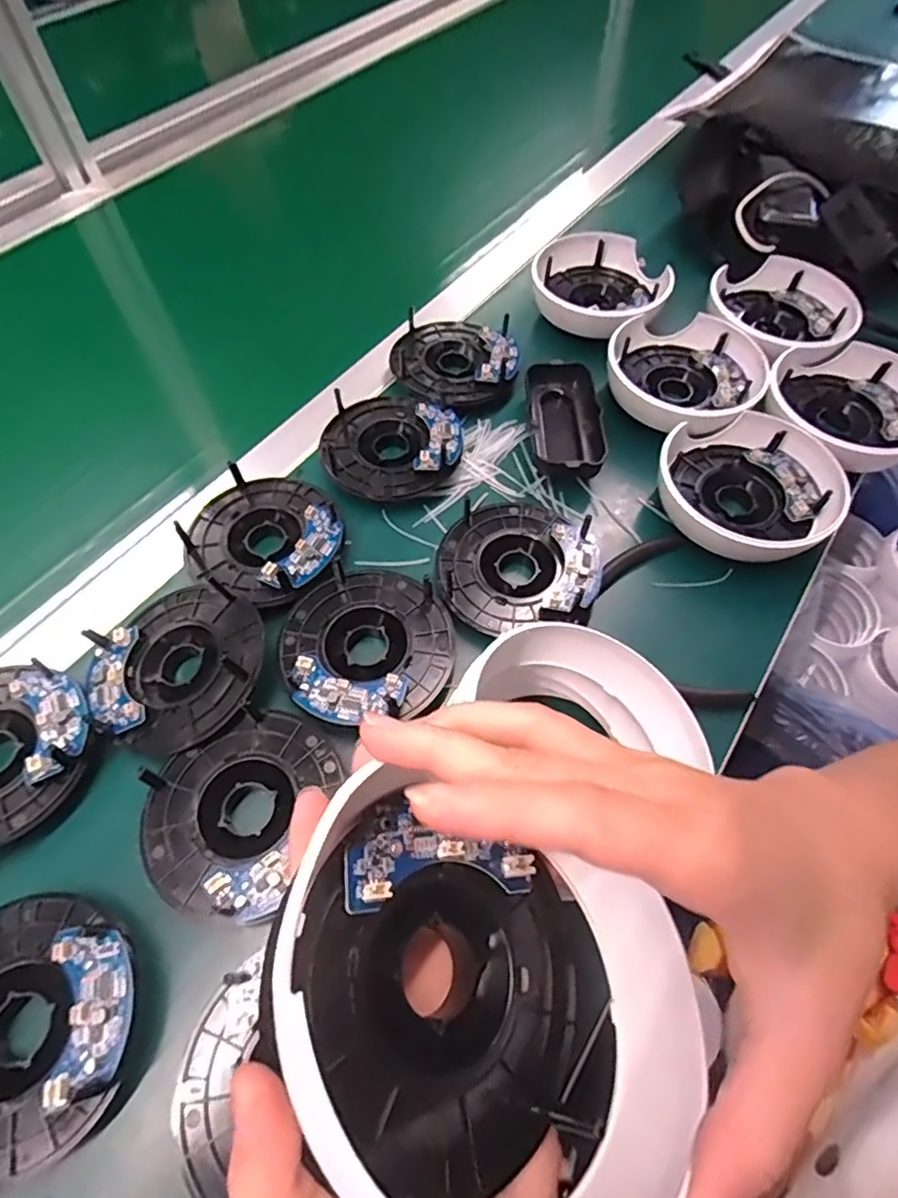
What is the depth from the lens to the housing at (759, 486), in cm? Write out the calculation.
Edges: (656, 484), (850, 486)
Actual span parallel to the image plane ≈ 13.0 cm
Span in pixels = √((850 - 656)² + (486 - 484)²) = 194 px
Focal length ≈ 590 px
Distance = focal length × actual span / span in pixels = 590 × 13.0 / 194 = 39.5 cm
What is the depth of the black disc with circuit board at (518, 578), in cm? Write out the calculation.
Edges: (435, 569), (602, 569)
Actual span parallel to the image plane ≈ 10.9 cm
Span in pixels = 602 - 435 = 167 px
Distance = focal length × actual span / span in pixels = 590 × 10.9 / 167 = 38.5 cm
